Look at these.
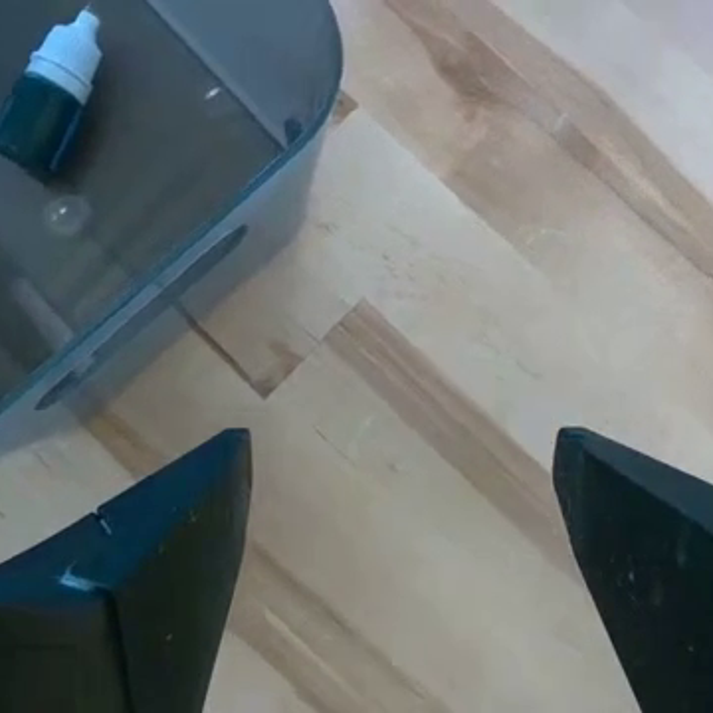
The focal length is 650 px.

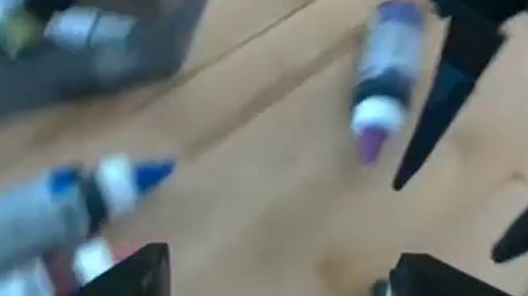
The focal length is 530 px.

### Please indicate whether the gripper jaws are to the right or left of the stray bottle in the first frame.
right

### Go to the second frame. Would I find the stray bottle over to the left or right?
right

